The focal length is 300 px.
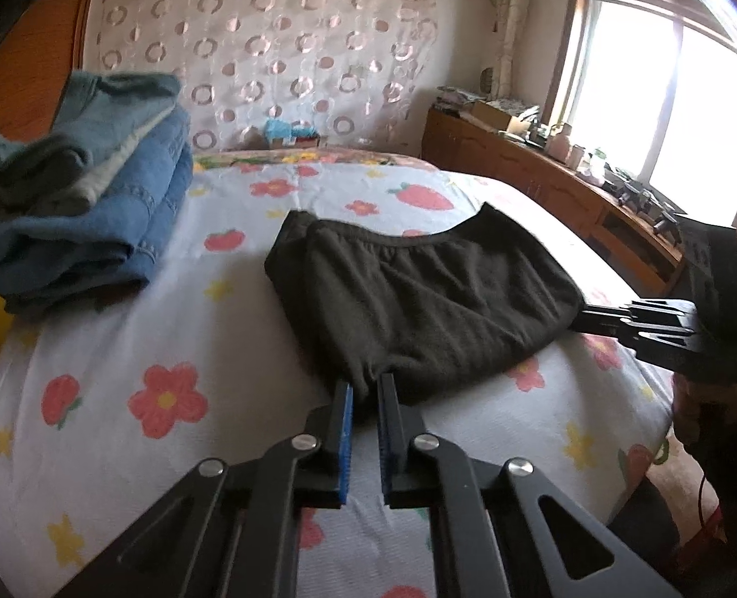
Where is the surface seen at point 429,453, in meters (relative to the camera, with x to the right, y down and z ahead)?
(0.015, 0.039, 0.068)

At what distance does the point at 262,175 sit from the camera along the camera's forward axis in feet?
1.088

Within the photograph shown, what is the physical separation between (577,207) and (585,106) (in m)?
0.944

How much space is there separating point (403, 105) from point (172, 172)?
2106mm

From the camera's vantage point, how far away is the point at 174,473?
0.094m

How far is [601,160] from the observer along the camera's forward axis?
3.740ft

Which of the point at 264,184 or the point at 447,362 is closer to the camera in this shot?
the point at 447,362

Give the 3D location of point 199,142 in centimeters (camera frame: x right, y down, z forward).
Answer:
(-107.6, -100.8, 153.1)

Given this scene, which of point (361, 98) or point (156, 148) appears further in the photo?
point (361, 98)

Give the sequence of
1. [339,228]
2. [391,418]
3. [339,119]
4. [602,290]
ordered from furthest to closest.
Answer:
[339,119] → [602,290] → [339,228] → [391,418]

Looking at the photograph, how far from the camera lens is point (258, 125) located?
1.638 m

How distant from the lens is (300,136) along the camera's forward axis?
166.8 cm

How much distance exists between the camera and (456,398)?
15.1cm

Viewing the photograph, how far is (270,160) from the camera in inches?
44.48

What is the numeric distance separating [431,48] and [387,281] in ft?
7.531

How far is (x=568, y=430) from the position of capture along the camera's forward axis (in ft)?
0.463

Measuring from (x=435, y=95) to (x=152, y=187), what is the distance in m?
2.314

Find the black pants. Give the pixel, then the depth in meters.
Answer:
[418,299], 0.167 meters
